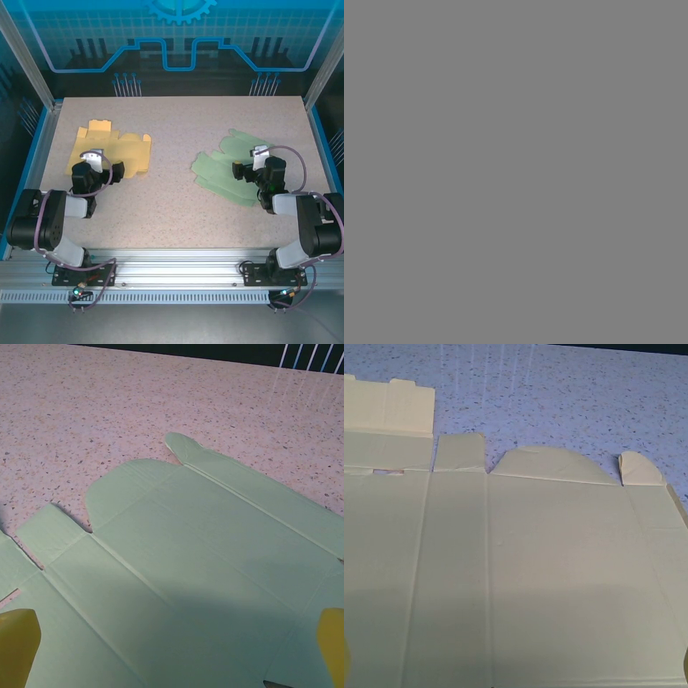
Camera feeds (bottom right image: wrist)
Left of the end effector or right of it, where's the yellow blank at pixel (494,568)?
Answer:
left
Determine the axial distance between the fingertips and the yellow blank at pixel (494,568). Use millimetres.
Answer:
94 mm or so.
